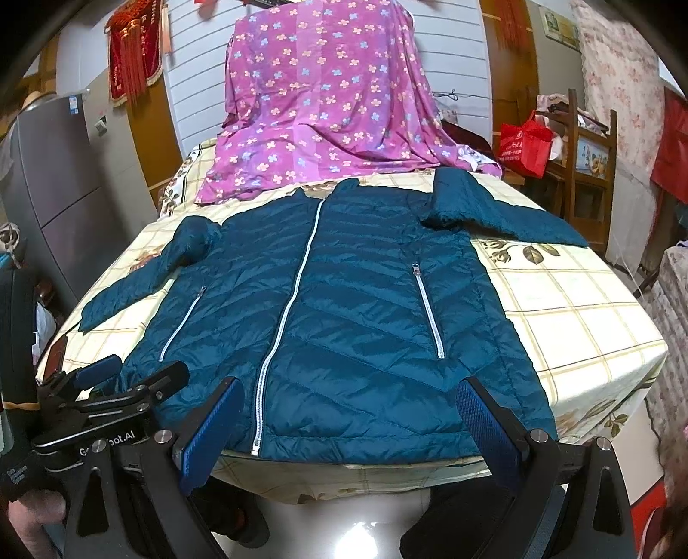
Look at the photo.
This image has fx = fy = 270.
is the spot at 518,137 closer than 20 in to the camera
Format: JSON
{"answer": false}
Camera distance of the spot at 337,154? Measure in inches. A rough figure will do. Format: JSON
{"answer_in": 42}
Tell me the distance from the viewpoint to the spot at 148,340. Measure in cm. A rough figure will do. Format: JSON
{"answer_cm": 33}
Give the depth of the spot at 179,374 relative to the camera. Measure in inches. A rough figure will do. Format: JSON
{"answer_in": 6}
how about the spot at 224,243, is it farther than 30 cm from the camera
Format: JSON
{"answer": true}
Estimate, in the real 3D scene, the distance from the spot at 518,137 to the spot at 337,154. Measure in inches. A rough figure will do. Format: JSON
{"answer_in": 37}
